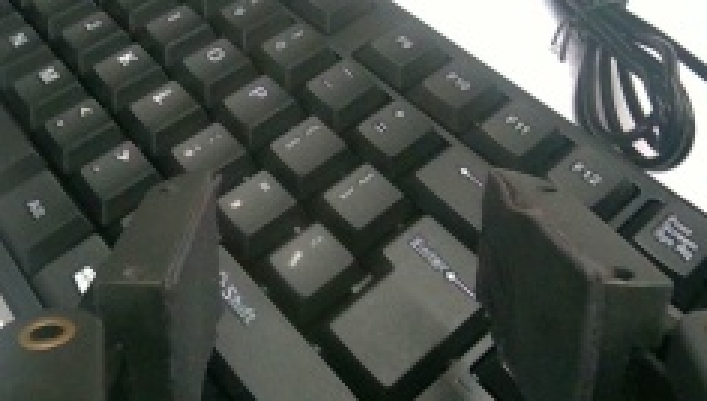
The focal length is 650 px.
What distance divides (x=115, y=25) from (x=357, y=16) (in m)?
0.068

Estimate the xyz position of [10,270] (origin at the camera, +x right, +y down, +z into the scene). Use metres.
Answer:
(-0.075, 0.015, 0.136)

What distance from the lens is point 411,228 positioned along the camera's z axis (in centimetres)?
13.9

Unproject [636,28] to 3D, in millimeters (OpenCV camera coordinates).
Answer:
(79, -49, 190)

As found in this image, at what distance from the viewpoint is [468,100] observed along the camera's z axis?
16.0 centimetres

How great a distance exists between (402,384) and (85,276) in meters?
0.068

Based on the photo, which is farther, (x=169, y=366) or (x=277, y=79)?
(x=277, y=79)

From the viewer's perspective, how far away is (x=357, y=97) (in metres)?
0.160

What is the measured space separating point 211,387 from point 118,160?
59 millimetres

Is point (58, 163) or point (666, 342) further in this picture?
point (58, 163)

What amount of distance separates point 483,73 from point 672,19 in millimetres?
93

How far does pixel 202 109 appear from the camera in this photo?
0.158 metres

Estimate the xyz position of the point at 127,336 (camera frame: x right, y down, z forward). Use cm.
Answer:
(-2.5, 1.5, 7.0)

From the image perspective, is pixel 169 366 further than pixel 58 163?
No

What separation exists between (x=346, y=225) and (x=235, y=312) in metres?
0.030

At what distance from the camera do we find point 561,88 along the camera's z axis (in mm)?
198

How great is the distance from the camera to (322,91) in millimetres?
161

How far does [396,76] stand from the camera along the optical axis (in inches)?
6.58

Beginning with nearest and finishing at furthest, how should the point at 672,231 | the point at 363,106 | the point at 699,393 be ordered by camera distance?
the point at 699,393 → the point at 672,231 → the point at 363,106

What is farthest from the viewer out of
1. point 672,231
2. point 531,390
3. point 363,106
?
point 363,106

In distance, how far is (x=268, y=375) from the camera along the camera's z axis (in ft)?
0.398

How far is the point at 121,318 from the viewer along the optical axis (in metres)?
0.070

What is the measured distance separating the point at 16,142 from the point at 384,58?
94mm
